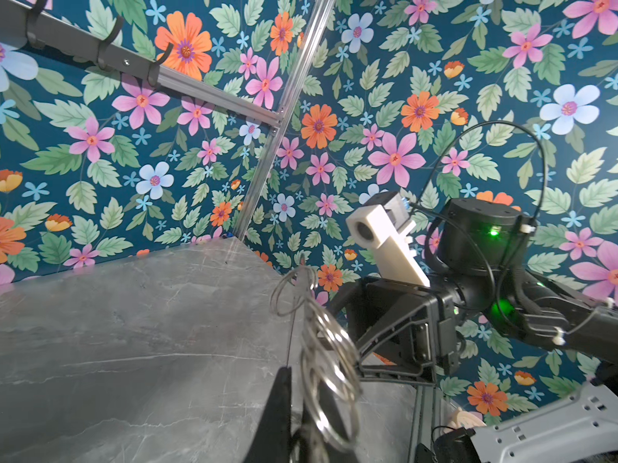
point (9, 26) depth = 0.294 m.
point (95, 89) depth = 0.420 m.
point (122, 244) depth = 0.599 m.
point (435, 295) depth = 0.210 m.
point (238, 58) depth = 0.599 m.
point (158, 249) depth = 0.697 m.
